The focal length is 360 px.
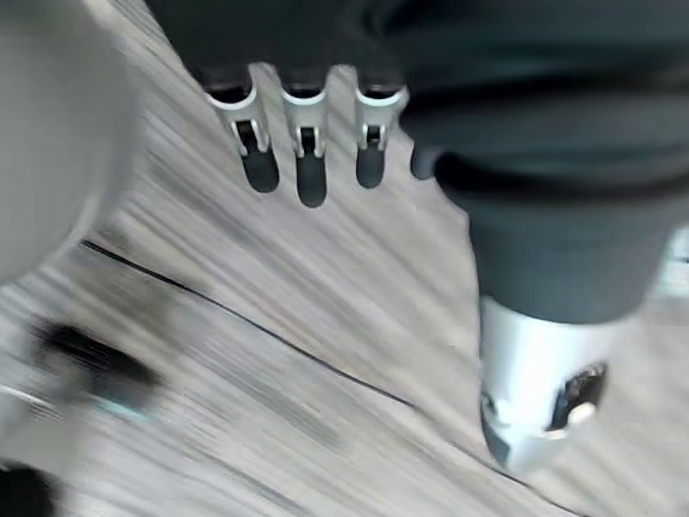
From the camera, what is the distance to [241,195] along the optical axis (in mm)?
567

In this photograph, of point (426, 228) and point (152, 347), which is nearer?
point (152, 347)

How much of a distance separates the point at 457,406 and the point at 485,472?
0.561ft

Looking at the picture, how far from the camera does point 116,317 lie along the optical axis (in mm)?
514

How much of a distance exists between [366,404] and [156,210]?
1.548 ft

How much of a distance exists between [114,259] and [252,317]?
20.9 centimetres

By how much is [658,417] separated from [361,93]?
1273 mm

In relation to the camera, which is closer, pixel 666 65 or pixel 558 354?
pixel 666 65

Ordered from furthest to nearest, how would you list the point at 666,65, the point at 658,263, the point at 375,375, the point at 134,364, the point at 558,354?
the point at 375,375 > the point at 134,364 > the point at 558,354 > the point at 658,263 > the point at 666,65

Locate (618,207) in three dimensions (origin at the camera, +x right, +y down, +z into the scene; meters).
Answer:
(0.038, -0.007, 0.050)

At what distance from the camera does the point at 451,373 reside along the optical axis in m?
0.72

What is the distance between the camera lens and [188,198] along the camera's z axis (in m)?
0.54

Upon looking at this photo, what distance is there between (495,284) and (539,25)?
1.69 inches

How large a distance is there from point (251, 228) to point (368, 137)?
0.46m

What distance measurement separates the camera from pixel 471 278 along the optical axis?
28.58 inches

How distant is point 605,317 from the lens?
67 millimetres

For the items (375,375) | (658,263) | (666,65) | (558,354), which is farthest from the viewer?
(375,375)

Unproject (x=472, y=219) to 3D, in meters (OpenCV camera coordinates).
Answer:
(0.022, -0.007, 0.063)

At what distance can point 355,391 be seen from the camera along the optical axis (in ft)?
2.13

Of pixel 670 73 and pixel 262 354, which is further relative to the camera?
pixel 262 354

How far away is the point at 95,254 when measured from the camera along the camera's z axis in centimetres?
50.2

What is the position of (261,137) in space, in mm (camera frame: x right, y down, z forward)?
(-33, -49, 148)

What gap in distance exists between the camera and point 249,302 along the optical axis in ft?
1.90
